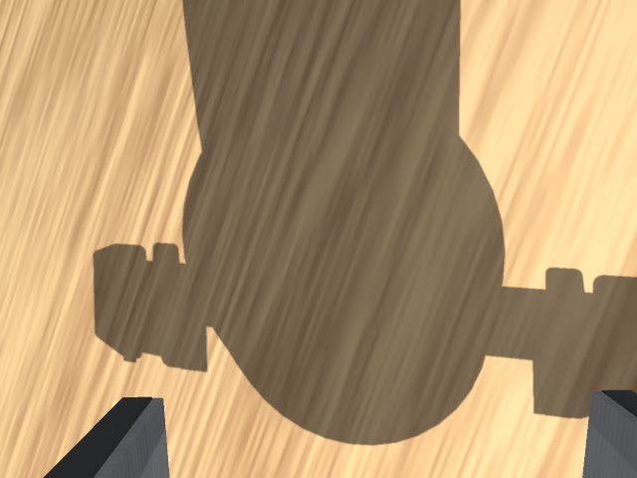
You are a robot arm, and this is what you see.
### how far between the point at x=341, y=342 and the point at x=357, y=83
[A] 2.0 cm
[B] 4.1 cm
[C] 1.0 cm
[D] 8.5 cm
[D] 8.5 cm

### how far between the point at x=222, y=229 and the point at x=79, y=5
[A] 2.0 cm
[B] 10.8 cm
[C] 6.2 cm
[D] 3.5 cm
[B] 10.8 cm

### how far between the point at x=450, y=474 and the point at x=403, y=267
[A] 18.8 cm
[B] 13.2 cm
[C] 6.4 cm
[D] 9.2 cm
[C] 6.4 cm

### closest to cam between the point at x=538, y=363 and the point at x=222, y=229?
[A] the point at x=538, y=363
[B] the point at x=222, y=229
[A] the point at x=538, y=363

### Which object lies further away from the lens, the point at x=357, y=83 or the point at x=79, y=5?
[A] the point at x=357, y=83
[B] the point at x=79, y=5
[B] the point at x=79, y=5

### From where this photo was taken, how far away is the point at x=403, y=267?
[A] 24.6 cm
[B] 11.9 cm
[C] 5.8 cm
[B] 11.9 cm

